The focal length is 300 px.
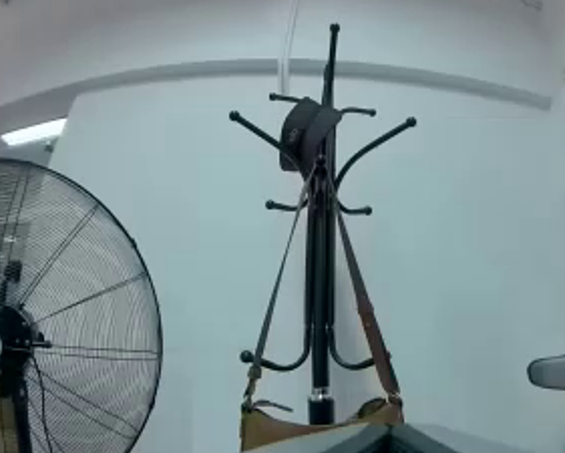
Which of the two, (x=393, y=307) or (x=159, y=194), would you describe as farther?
(x=159, y=194)

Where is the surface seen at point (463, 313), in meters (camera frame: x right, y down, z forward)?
(0.578, 0.276, 0.835)

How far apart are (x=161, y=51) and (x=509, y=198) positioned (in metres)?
1.67

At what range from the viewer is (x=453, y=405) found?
0.73m

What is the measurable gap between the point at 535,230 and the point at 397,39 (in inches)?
42.63

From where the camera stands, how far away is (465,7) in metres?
1.40

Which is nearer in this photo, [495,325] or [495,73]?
[495,325]

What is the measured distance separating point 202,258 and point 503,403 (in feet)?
3.68

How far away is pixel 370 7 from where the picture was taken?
1404 millimetres

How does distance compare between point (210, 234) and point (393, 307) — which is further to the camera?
point (210, 234)

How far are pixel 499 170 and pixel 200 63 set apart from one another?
135.0 centimetres

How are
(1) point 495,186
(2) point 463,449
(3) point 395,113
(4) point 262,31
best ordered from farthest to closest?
1. (4) point 262,31
2. (3) point 395,113
3. (1) point 495,186
4. (2) point 463,449

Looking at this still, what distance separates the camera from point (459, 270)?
893 mm

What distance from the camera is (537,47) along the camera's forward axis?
1.26 m

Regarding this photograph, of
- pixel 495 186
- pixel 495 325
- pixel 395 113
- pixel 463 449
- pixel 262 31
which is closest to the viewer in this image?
pixel 463 449

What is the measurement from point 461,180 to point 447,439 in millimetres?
1166

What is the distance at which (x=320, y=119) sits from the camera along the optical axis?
2.002 feet

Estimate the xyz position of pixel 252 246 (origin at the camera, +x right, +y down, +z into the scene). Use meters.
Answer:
(-0.100, 0.065, 1.037)

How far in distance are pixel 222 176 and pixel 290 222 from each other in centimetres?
31.5

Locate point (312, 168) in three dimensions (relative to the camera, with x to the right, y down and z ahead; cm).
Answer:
(5.7, -11.7, 62.0)

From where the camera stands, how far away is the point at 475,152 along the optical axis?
1068 mm

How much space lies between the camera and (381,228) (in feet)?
3.26

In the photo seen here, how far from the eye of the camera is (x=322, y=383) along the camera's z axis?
19.64 inches
